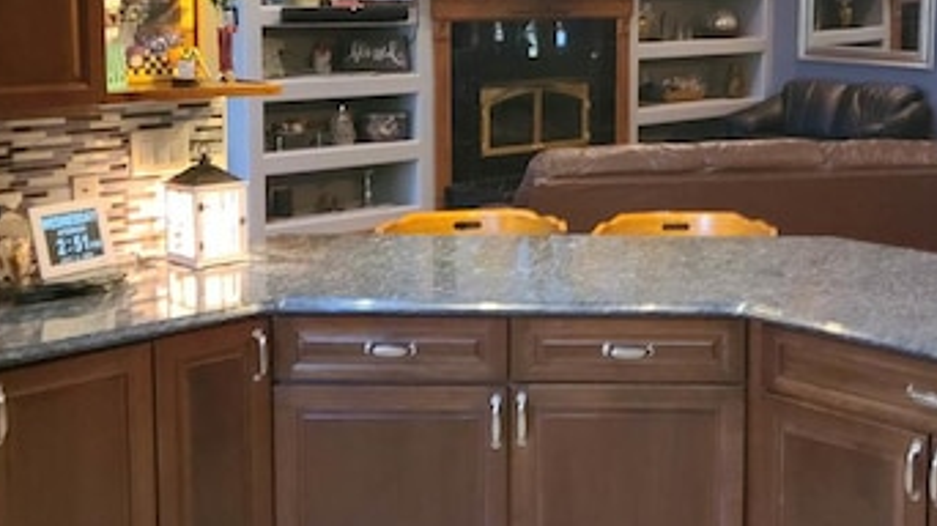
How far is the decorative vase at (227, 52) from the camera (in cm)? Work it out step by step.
Edge pixels: (227, 23), (227, 80)
Real size ≈ 16.1 cm
Apparent size = 80 - 23 = 57 px
Focal length ≈ 1320 px
Depth = focal length · real size / apparent size = 1320 · 16.1 / 57 = 372.8 cm
